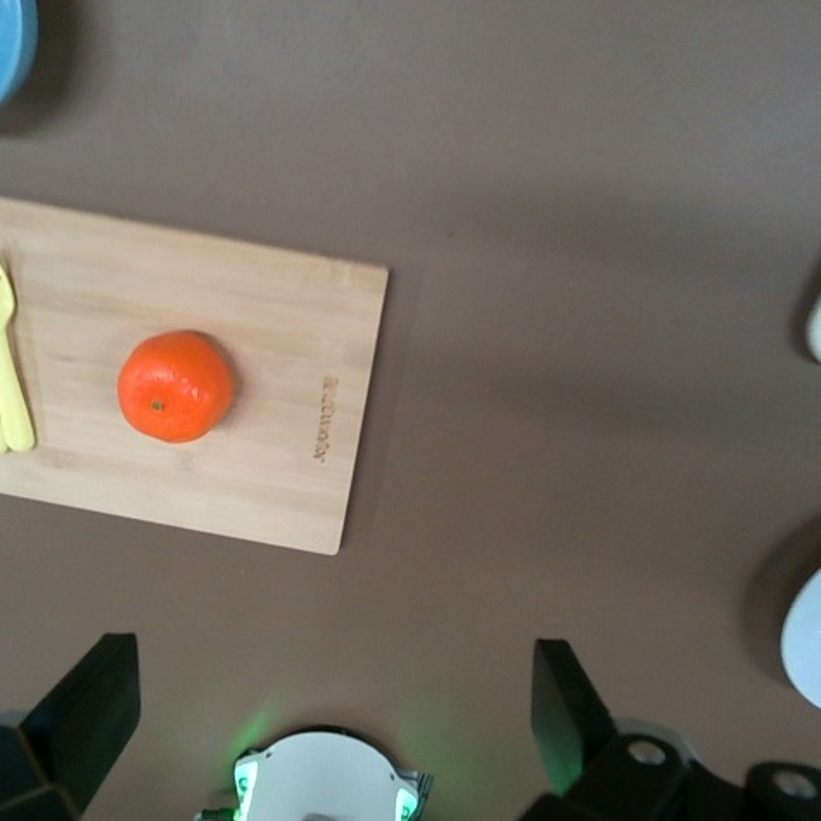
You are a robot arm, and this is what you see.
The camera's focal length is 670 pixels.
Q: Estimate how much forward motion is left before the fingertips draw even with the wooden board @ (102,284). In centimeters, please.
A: 31.4 cm.
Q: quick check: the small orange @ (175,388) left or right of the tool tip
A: Left.
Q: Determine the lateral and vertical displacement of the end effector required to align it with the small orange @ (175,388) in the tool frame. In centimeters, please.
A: Left 12.3 cm, up 6.0 cm.
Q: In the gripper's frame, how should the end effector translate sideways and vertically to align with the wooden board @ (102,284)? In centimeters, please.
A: Left 18.3 cm, up 13.1 cm.
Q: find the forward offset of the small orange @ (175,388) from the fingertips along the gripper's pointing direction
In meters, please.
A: 0.278 m.
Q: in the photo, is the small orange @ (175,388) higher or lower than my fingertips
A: Higher.
